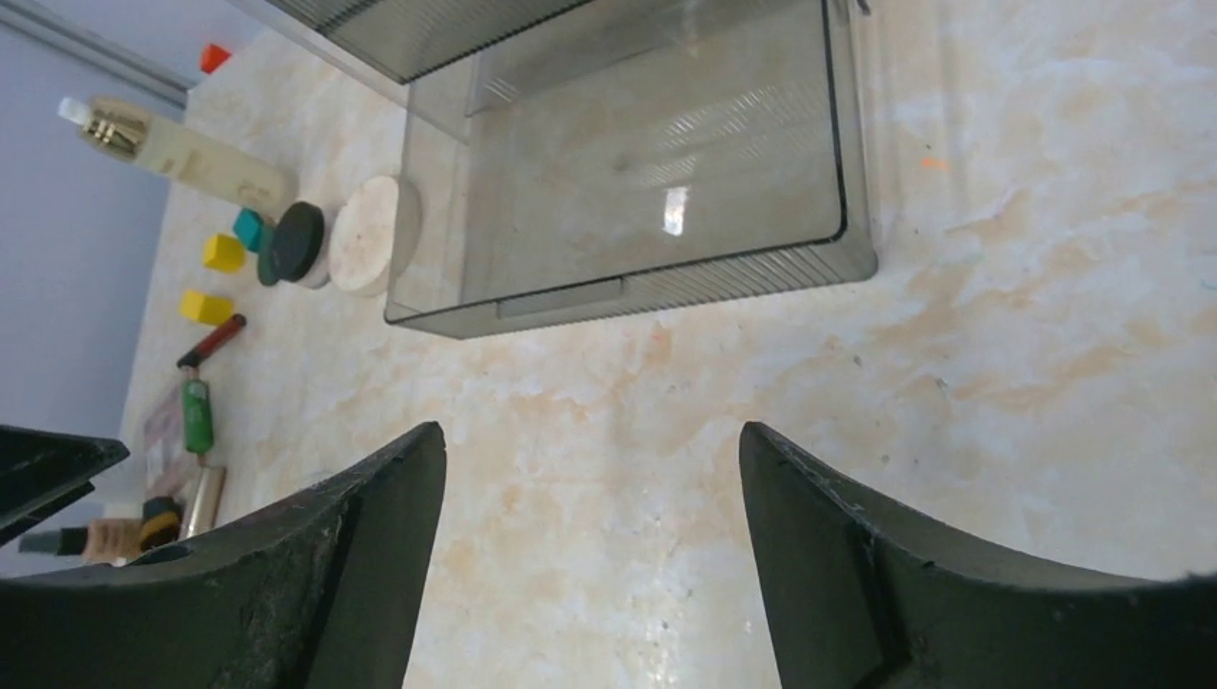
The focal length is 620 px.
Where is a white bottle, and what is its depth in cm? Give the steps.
Position in the image: (132, 135)
Edges: (167, 175), (186, 127)
Apparent span = sqrt((186 - 167)^2 + (175 - 127)^2) = 52 px
Physical span ≈ 3.9 cm
Depth = focal length * physical span / apparent span = 620 * 3.9 / 52 = 46.5 cm
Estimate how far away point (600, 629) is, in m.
0.27
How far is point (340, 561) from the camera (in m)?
0.09
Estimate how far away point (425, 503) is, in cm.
13.0
